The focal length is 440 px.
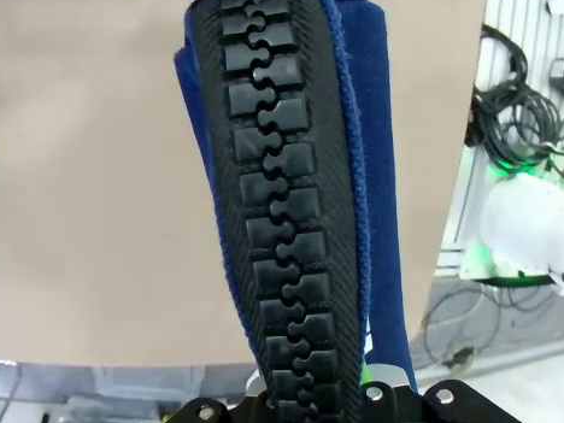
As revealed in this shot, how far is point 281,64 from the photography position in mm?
70

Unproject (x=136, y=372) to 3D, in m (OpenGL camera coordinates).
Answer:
(-0.526, -0.576, -1.441)

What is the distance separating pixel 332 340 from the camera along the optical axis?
8.0 centimetres

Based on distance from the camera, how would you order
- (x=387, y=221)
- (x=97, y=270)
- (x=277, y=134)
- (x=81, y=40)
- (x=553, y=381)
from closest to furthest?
(x=277, y=134) → (x=387, y=221) → (x=81, y=40) → (x=97, y=270) → (x=553, y=381)

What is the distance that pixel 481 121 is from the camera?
58.9 cm

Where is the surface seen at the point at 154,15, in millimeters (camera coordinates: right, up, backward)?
(-111, 170, -342)

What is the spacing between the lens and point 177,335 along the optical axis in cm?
44.5

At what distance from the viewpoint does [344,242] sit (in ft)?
0.255

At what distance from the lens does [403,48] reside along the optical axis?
411mm

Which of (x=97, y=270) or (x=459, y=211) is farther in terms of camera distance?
(x=459, y=211)

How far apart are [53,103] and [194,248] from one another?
0.631 feet

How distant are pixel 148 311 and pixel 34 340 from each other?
0.443 ft

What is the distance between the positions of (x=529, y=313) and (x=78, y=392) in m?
2.057

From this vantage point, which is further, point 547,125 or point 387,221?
point 547,125

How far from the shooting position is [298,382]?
0.083 meters

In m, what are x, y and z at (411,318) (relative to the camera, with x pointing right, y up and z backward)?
(0.164, -0.136, -0.526)

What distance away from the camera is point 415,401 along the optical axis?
10.6 centimetres

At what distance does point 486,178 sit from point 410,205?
0.261 metres

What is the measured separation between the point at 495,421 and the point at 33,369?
65.94 inches

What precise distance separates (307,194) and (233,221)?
1.5 centimetres

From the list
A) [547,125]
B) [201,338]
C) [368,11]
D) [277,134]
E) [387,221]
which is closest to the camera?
[277,134]

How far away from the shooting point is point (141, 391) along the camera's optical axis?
4.825ft

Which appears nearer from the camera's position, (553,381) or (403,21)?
(403,21)
